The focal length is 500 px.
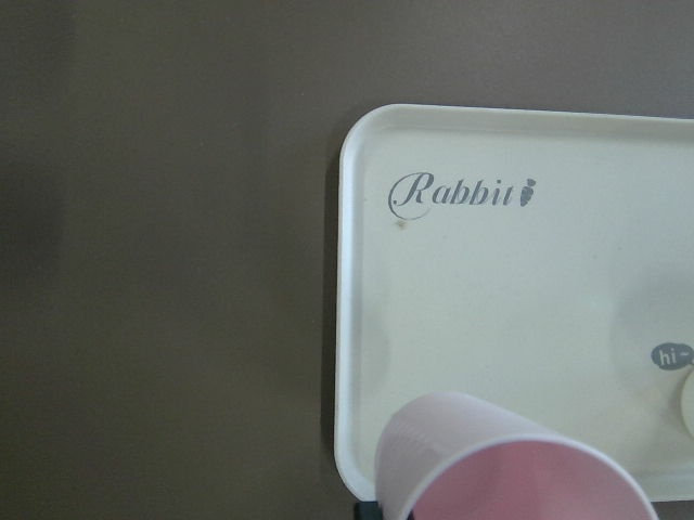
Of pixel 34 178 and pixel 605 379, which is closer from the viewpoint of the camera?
pixel 34 178

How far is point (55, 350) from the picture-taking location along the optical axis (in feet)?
0.871

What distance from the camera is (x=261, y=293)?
27.8cm

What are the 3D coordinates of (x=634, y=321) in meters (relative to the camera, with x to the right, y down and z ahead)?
(0.170, 0.035, 0.299)

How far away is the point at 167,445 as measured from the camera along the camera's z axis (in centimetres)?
26.9

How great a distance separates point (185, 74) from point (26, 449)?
217 millimetres

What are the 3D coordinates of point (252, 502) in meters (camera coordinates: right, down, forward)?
(-0.051, 0.129, 0.272)

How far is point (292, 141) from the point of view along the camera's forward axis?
0.932 feet

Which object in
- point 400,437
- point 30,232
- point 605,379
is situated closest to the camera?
point 400,437

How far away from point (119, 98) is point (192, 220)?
0.078m

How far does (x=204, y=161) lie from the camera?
27.8 cm

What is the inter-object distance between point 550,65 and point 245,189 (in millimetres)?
196

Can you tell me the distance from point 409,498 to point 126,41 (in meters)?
0.270

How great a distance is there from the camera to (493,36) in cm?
30.0

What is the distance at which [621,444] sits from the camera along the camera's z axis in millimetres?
294

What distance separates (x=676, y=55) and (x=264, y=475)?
1.153 ft

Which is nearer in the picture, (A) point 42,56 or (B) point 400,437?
(B) point 400,437

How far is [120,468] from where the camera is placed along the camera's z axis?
266 millimetres

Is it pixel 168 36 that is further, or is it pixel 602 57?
pixel 602 57

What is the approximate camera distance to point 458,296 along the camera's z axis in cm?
28.8

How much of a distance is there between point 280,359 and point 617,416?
0.654 ft

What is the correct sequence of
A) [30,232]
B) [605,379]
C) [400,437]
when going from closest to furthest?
[400,437] < [30,232] < [605,379]

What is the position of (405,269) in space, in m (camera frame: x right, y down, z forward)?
(0.033, 0.004, 0.286)
